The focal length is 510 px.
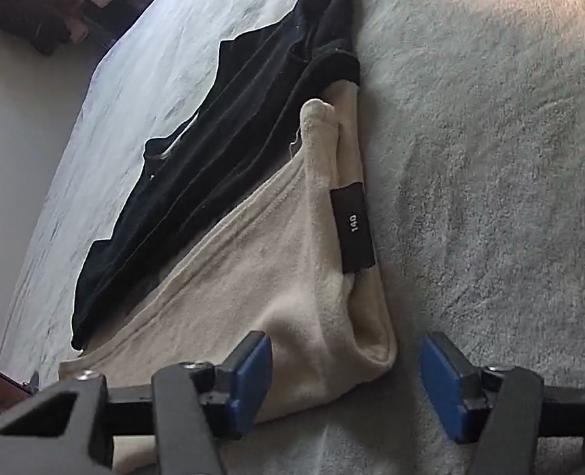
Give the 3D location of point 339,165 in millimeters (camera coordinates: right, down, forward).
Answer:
(20, -31, 214)

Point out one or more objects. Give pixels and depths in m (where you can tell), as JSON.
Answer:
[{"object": "beige garment", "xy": [288, 286]}, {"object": "black size tag", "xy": [353, 229], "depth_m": 0.180}, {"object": "black garment", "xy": [233, 125]}]

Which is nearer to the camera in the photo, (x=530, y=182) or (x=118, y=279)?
(x=530, y=182)

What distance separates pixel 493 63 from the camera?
0.583ft

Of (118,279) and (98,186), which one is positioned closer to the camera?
(118,279)

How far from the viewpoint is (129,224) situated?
45.7 centimetres

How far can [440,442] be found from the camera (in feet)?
0.442

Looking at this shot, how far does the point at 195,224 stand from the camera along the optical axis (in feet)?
1.087

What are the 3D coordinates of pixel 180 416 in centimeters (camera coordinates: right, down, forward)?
(-1.9, 3.0, 7.9)

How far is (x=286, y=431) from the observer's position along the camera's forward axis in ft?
0.615

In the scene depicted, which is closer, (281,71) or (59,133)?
(281,71)

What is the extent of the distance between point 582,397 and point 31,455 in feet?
0.304

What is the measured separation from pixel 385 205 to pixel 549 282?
8.1cm

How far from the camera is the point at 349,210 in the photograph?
18.7cm

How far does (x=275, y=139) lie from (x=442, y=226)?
0.132 metres

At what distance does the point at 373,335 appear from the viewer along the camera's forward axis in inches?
6.15

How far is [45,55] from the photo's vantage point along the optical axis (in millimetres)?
2440

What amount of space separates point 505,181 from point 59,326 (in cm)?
63.5
